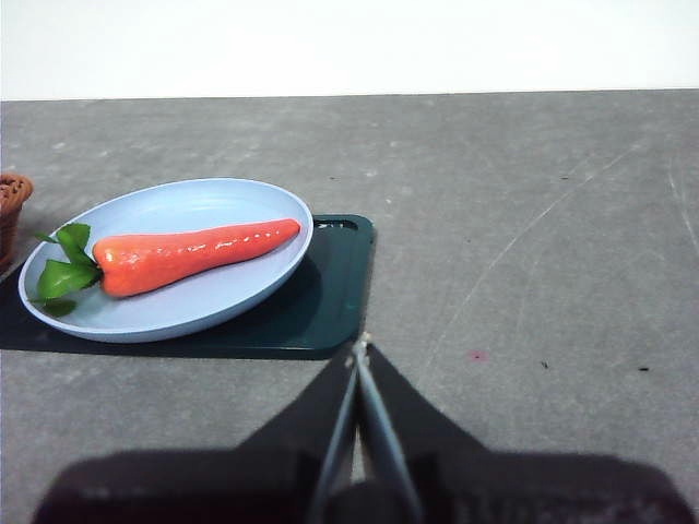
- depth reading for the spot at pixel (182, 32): 28.4 inches
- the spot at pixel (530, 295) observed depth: 13.1 inches
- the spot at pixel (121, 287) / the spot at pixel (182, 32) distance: 21.3 inches
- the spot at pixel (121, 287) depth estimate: 12.7 inches
